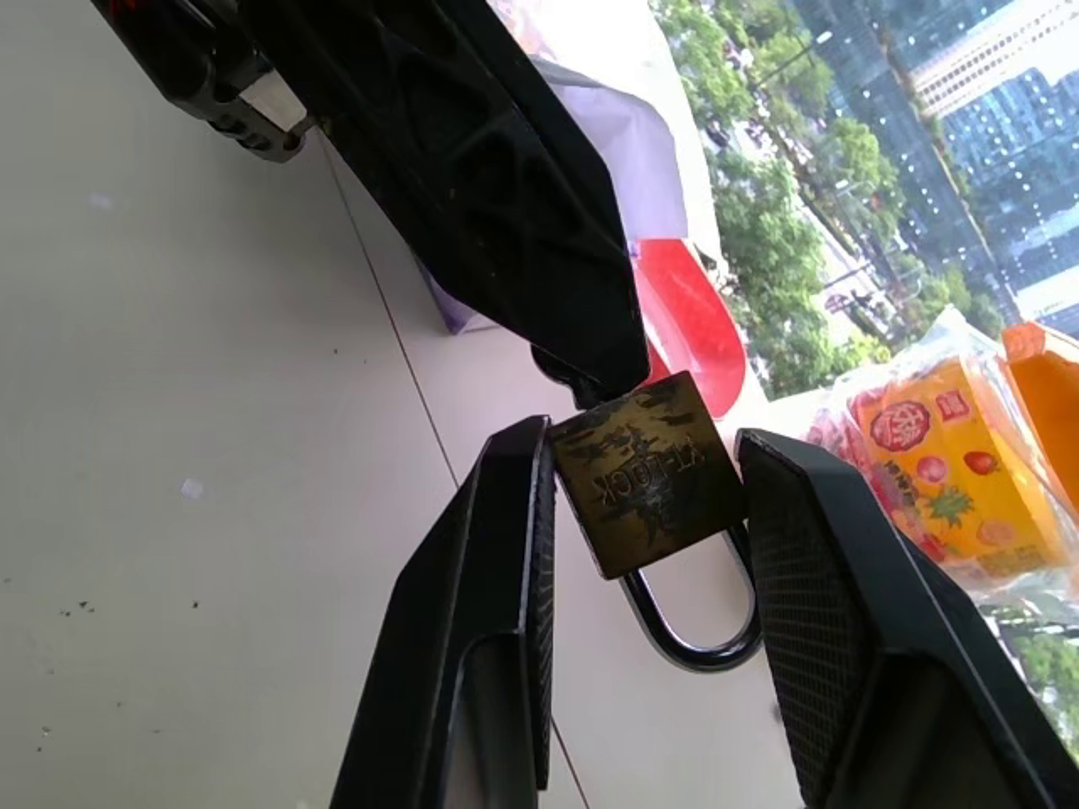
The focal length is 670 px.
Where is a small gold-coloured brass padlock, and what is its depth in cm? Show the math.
Location: (649, 479)
Endpoints: (574, 506), (721, 443)
Span in the image = sqrt((721 - 574)**2 + (506 - 443)**2) = 160 px
Physical span ~ 2.4 cm
Depth = focal length * physical span / span in the image = 670 * 2.4 / 160 = 10.1 cm
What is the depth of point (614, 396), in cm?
10.7
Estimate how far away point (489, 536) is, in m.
0.07
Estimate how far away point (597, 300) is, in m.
0.09
